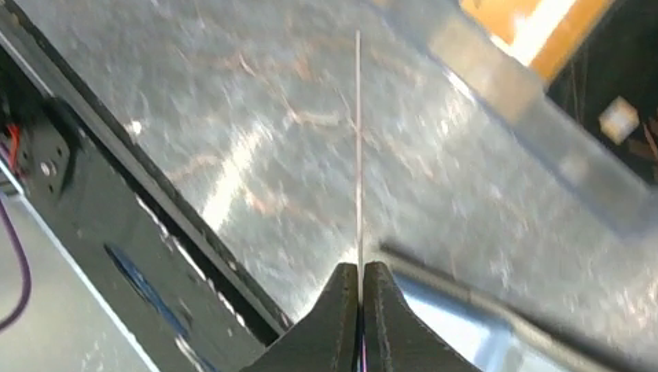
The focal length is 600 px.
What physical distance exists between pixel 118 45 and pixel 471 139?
0.26m

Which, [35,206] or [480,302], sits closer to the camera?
[480,302]

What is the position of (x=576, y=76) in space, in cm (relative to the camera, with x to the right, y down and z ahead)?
(9.6, -4.3, 22.5)

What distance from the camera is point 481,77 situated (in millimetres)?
251

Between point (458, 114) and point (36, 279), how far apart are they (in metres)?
0.46

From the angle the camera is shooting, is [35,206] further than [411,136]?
Yes

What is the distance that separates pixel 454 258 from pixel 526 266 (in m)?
0.04

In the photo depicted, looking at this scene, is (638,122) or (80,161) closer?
(638,122)

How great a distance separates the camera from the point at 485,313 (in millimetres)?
270

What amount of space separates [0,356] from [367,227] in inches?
21.95

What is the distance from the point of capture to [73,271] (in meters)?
0.52

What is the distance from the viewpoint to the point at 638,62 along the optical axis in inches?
8.29

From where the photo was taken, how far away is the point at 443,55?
260mm

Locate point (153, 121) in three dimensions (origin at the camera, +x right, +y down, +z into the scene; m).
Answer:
(-0.115, -0.042, 0.402)

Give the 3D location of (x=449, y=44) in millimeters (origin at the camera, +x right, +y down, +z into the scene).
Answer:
(53, -61, 257)

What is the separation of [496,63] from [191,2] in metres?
0.19

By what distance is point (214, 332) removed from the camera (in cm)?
41.4

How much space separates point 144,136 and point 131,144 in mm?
18

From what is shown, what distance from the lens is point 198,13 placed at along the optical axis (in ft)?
1.15

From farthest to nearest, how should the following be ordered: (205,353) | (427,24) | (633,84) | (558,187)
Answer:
(205,353) > (427,24) > (558,187) > (633,84)

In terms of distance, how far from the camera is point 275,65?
12.73 inches

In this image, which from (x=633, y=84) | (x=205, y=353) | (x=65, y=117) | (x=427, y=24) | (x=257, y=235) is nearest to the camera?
(x=633, y=84)

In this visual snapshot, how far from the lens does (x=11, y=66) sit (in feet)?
1.59
